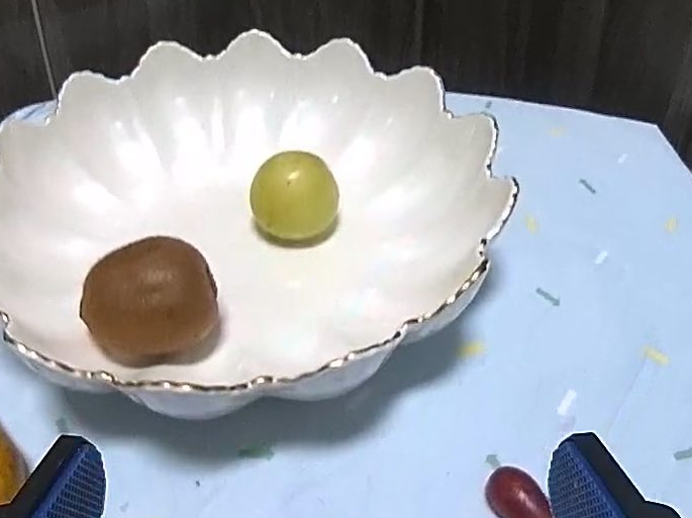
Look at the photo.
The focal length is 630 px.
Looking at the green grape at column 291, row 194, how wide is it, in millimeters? My estimate is 47 mm.
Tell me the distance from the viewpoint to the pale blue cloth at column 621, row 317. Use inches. Close to 12.0 in.
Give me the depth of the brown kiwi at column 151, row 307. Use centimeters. Around 25.3 cm.
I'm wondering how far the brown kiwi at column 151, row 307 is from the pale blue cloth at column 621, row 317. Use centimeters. Straight line: 23.6 cm.
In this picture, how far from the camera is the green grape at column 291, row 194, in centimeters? Maybe 32.0 cm.
